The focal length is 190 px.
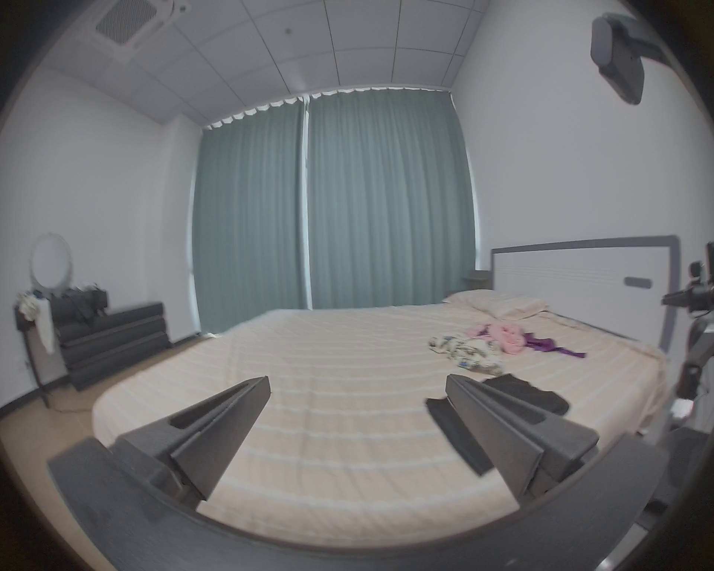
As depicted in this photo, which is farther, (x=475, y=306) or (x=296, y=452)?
(x=475, y=306)

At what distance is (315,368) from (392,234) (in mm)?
1510

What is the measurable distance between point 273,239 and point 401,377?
183.0cm

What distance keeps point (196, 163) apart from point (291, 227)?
1777 mm

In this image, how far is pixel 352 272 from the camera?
189.4 centimetres

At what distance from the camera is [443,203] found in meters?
1.784

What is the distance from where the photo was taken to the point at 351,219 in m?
1.837

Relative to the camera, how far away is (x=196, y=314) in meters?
2.022

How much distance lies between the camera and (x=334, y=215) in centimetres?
184.1

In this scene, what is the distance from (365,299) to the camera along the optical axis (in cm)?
191.8

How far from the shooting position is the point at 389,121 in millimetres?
1702

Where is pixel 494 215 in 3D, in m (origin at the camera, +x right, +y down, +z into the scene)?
(1.242, -0.625, 1.435)

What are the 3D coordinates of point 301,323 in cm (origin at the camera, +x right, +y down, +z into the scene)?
(-35.2, 24.9, 122.2)

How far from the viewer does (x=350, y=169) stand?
1783mm

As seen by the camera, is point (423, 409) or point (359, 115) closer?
point (423, 409)

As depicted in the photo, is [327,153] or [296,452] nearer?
[296,452]

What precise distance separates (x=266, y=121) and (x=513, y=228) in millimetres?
2807

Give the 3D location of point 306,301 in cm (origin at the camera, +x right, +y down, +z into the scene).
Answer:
(-50.3, 16.7, 194.1)

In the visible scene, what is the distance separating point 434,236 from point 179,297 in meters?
2.947

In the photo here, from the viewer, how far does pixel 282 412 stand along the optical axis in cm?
41.5

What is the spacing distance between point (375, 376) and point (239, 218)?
7.039 ft

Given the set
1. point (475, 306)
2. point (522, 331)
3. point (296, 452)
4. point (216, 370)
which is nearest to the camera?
point (296, 452)

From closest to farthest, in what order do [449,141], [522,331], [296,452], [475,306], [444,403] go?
[296,452] → [444,403] → [522,331] → [475,306] → [449,141]
